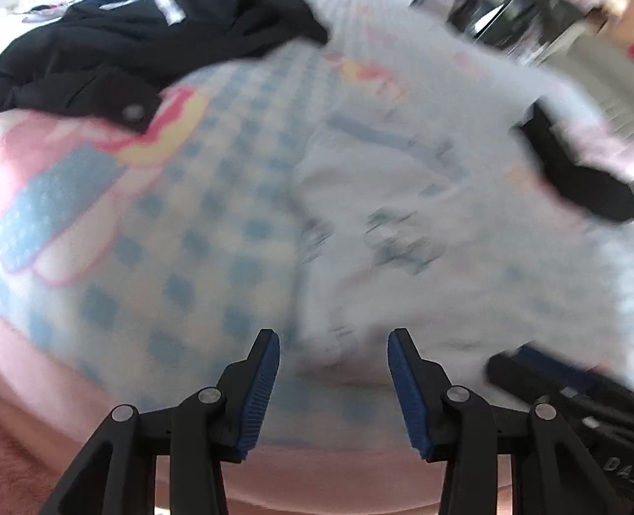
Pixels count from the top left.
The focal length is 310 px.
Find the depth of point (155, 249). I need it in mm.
Seen from the camera, point (155, 249) lies at a depth of 120 mm.

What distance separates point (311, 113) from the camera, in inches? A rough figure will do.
The distance between the lens and point (311, 113) is 9 in.

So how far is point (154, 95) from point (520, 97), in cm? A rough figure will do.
A string stretched from point (154, 95) to point (520, 97) would measure 88 cm.

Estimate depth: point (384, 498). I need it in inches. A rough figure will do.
The distance between the lens and point (384, 498) is 5 in.

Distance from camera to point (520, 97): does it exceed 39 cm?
Yep

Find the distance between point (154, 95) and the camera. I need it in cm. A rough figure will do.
In camera coordinates, point (154, 95) has a depth of 17 cm.

